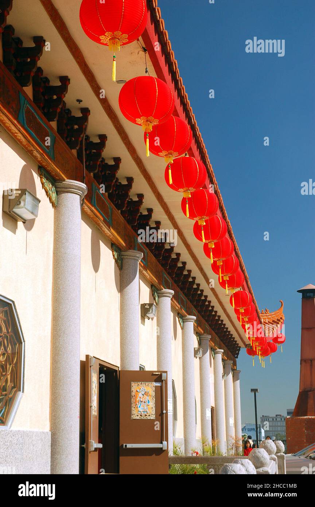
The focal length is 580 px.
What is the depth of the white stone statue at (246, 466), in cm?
707.4
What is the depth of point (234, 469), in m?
6.35
